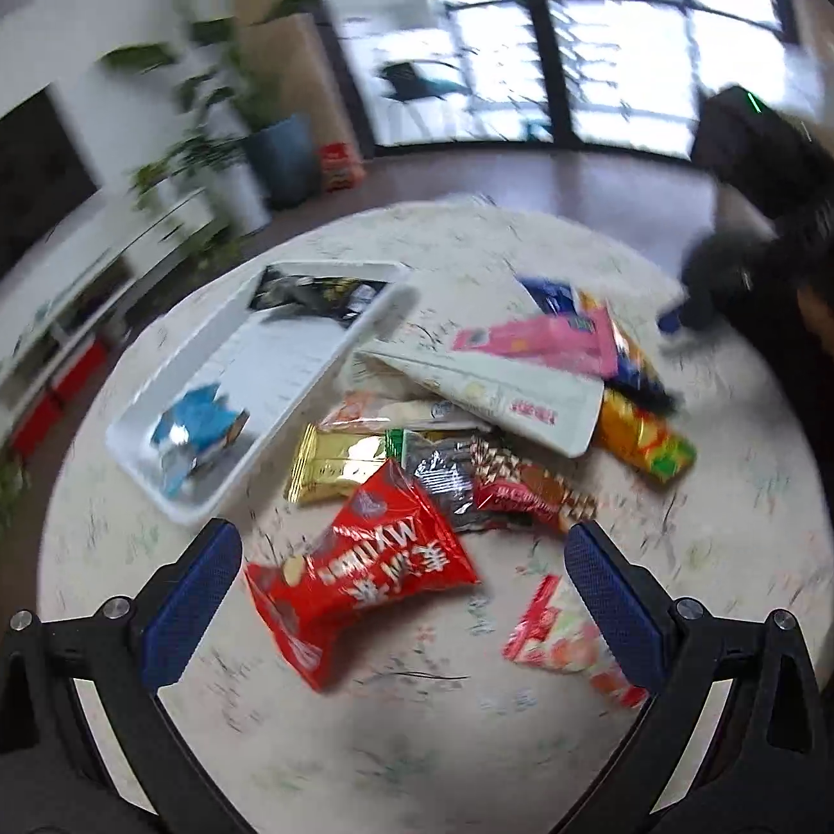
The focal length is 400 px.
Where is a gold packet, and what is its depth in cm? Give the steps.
Position in the image: (334, 464)
Edge pixels: (331, 498), (341, 432)
Size in pixels = √((341 - 331)² + (498 - 432)²) = 67 px
True size ≈ 4.0 cm
Distance = focal length × true size / size in pixels = 400 × 4.0 / 67 = 23.9 cm
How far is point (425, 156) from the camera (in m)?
2.220
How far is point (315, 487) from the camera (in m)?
0.230
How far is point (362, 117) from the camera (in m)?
2.211
